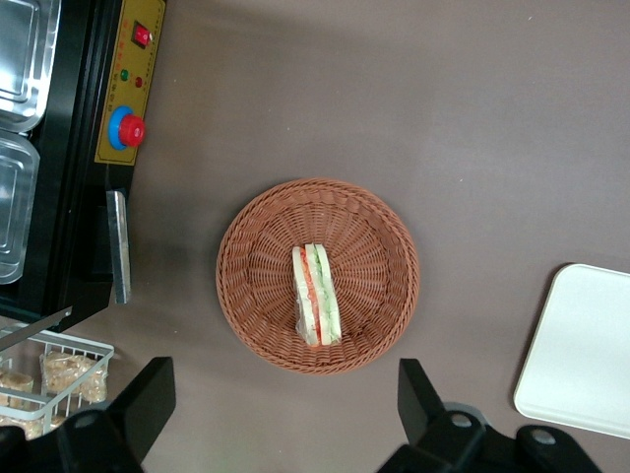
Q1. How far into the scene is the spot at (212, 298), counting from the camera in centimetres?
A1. 62.2 centimetres.

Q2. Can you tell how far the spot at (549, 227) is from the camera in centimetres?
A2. 56.9 centimetres.

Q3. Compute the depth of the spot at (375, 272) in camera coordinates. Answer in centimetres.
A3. 58.8 centimetres.

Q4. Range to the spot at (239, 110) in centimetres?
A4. 56.4 centimetres.

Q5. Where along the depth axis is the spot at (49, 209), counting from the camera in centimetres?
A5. 44.0 centimetres.

